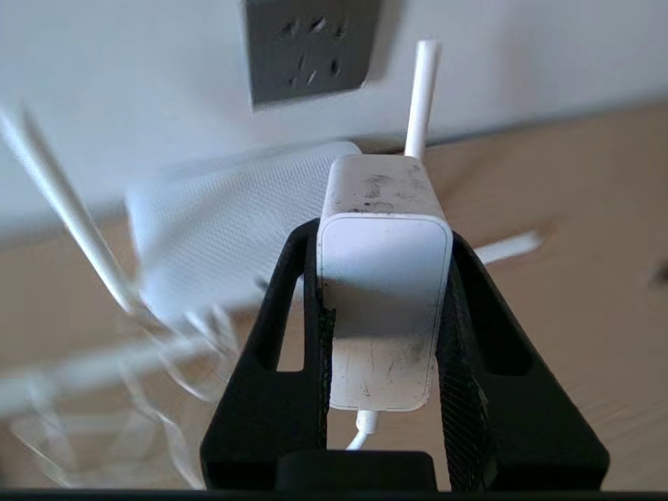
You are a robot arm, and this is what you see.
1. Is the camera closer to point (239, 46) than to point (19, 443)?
yes
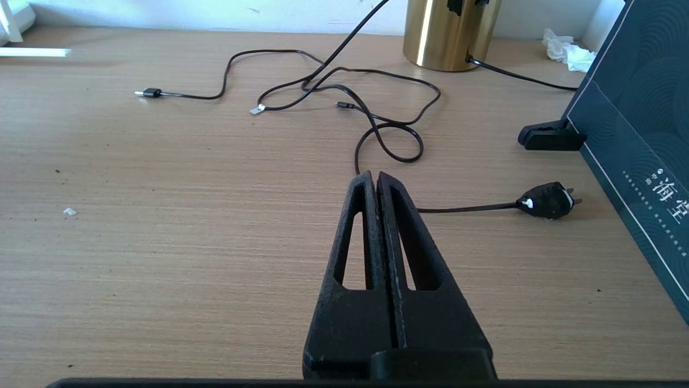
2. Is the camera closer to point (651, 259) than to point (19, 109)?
yes
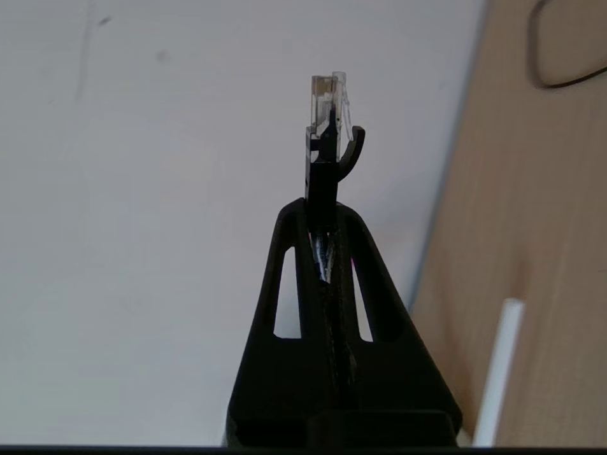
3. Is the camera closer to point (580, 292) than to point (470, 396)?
yes
